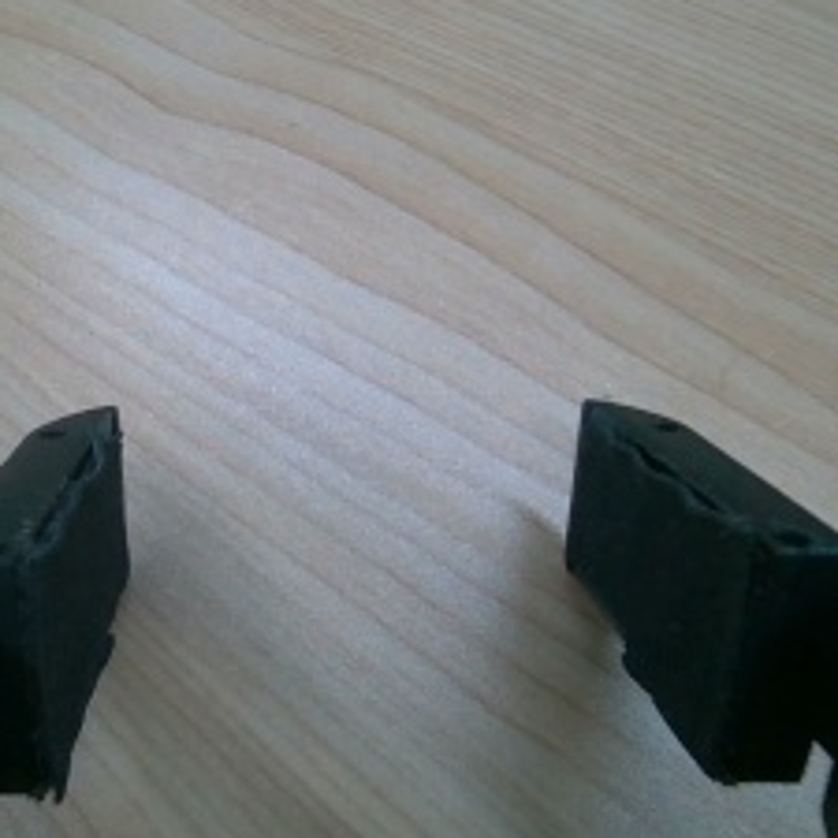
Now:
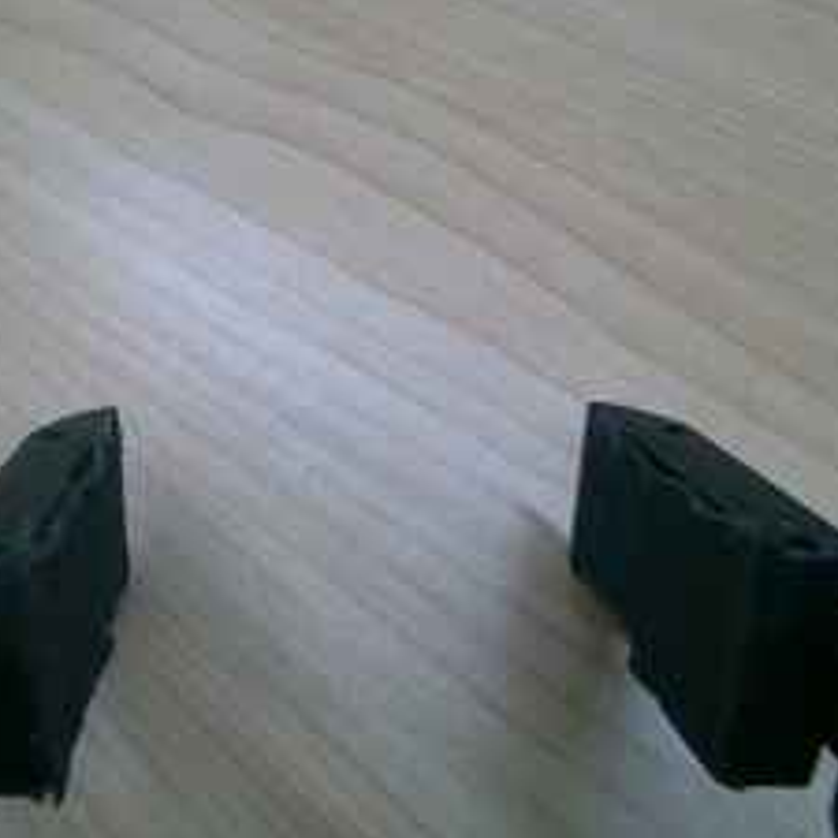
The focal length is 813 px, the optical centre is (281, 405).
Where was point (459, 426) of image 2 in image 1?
[439, 419]
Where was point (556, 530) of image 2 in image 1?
[541, 524]
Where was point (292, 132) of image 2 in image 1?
[270, 129]
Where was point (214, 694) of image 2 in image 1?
[197, 690]
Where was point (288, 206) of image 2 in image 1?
[267, 203]
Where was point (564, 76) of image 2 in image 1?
[541, 70]
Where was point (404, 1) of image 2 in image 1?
out of view
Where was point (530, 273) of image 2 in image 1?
[509, 266]
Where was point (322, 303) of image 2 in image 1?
[301, 299]
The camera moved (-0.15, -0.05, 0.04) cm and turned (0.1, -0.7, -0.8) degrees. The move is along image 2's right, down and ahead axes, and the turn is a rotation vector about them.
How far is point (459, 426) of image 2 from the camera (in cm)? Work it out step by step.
Same point in image 1: (439, 419)
Lens distortion: small
Corrected for the turn = (439, 419) rotated by (-0.1, 0.7, 0.8) degrees = (449, 423)
Disparity in x = 449 - 459 = -10 px
Pixels from centre = 449 - 281 = 168 px
Depth = (focal length × move right - pixels from centre × move ahead) / disparity = (813 × (-0.15) - 168 × 0.04) / (-10) = (-121.95 - 6.72) / (-10) = -128.67 / (-10) = 12.9 cm
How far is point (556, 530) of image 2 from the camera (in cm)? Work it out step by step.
Same point in image 1: (541, 524)
Lens distortion: small
Corrected for the turn = (541, 524) rotated by (-0.1, 0.7, 0.8) degrees = (550, 530)
Disparity in x = 550 - 556 = -6 px, too small to triangulate
Depth ≈ 11.1 cm
